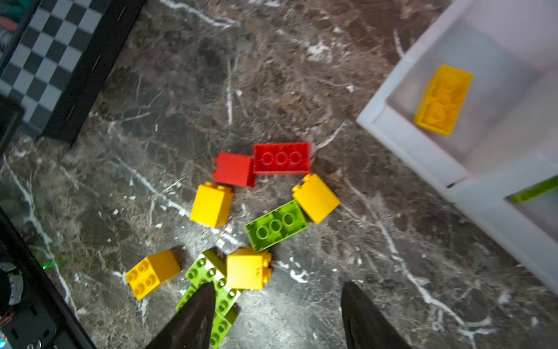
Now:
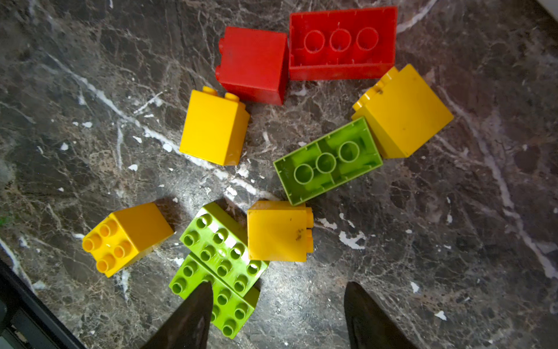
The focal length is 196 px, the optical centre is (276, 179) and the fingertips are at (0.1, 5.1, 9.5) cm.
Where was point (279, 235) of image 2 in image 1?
[246, 272]
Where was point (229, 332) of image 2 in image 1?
[213, 343]
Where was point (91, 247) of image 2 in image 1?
[131, 279]
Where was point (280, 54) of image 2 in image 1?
[247, 167]
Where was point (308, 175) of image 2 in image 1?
[265, 233]
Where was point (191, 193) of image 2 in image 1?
[194, 243]
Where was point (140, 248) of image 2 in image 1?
[161, 280]
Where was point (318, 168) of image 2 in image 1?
[271, 229]
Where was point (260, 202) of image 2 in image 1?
[238, 250]
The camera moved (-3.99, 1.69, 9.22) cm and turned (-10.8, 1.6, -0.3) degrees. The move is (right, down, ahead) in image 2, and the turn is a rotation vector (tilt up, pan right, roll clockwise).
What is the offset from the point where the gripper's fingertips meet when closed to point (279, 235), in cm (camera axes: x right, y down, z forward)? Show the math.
In image 1: (246, 272)
Lens distortion: small
Corrected for the turn = (246, 272) rotated by (10.8, -1.6, 0.3) degrees = (242, 230)
Disparity in x = 242 - 279 = -37 px
Pixels from centre = 242 - 276 = -34 px
Depth = (focal length * move right - pixels from centre * move ahead) / disparity = (196 * (-3.99) - (-34) * 9.22) / (-37) = (-782.04 - (-313.48)) / (-37) = -468.56 / (-37) = 12.7 cm
Right of the camera ≈ 0.2 cm
Down from the camera ≈ 3.4 cm
From the fingertips = (right, down, depth) - fingertips = (0.2, 3.4, 12.7) - (0.1, 5.1, 9.5) = (0.1, -1.7, 3.2) cm
Between the fingers? no
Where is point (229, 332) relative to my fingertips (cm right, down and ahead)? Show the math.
In image 1: (213, 343)
Lens distortion: small, but non-square pixels can throw off triangulation
Estimated depth ≈ 14.8 cm
Right of the camera ≈ -3.6 cm
Down from the camera ≈ 10.8 cm
From the fingertips = (right, down, depth) - fingertips = (-3.6, 10.8, 14.8) - (0.1, 5.1, 9.5) = (-3.7, 5.7, 5.3) cm
Between the fingers? no
